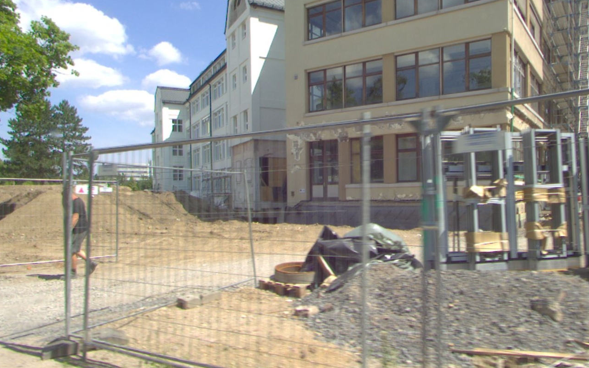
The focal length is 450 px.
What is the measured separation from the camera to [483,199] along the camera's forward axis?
695 cm

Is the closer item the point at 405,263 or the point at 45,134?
the point at 405,263

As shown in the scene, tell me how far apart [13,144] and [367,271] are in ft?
263

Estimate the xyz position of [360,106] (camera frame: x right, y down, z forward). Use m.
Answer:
(3.76, -4.22, 25.58)

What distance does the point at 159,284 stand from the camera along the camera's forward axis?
338 inches

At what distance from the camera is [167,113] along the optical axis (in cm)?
8072

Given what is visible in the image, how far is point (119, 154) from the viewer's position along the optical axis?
4.33m

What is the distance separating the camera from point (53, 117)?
254 ft

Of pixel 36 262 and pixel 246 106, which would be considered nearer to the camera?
pixel 36 262

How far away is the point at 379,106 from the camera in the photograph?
2465cm

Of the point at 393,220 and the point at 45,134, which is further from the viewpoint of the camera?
the point at 45,134

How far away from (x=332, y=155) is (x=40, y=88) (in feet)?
48.4

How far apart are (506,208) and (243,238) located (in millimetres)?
10978

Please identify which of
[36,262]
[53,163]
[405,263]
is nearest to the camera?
[405,263]

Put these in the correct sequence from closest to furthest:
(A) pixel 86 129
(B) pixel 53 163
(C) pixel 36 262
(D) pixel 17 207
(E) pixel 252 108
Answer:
1. (C) pixel 36 262
2. (D) pixel 17 207
3. (E) pixel 252 108
4. (B) pixel 53 163
5. (A) pixel 86 129

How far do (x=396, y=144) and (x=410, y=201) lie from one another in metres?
3.10

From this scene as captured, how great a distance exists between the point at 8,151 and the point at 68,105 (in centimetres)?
1119

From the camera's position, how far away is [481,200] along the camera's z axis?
6.98 meters

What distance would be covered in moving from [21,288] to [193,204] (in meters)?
21.6

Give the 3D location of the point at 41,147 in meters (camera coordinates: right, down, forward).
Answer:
(-39.05, -5.36, 74.30)

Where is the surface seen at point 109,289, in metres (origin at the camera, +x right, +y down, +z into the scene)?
(-3.24, 1.80, 8.27)

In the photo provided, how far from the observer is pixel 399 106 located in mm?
23986

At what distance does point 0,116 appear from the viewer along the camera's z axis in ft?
70.2
